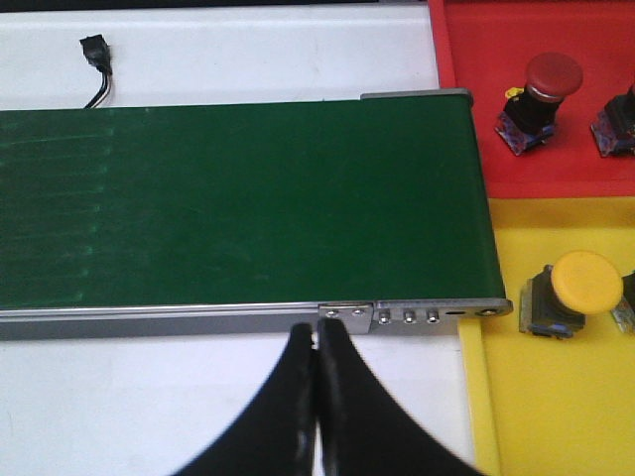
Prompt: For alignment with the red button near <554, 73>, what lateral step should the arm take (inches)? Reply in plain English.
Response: 6.3 inches to the right or so.

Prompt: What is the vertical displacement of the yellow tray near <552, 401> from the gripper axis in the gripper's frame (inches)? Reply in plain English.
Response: That's 5.8 inches down, gripper frame.

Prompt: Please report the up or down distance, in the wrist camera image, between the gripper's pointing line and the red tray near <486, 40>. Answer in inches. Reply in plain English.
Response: Go 2.9 inches up.

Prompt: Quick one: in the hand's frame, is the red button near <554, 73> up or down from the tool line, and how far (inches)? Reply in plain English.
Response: Go 2.0 inches up.

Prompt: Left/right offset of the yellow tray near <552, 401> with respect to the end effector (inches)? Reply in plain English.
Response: 5.9 inches to the right, roughly.

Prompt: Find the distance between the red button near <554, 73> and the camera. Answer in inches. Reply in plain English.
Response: Estimated at 13.4 inches.

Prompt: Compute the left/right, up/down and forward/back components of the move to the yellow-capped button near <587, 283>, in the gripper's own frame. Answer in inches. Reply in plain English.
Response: It's 5.9 inches to the right, 2.2 inches down and 6.0 inches forward.

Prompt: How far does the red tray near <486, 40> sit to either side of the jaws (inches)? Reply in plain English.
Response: I'd say 6.1 inches to the right.

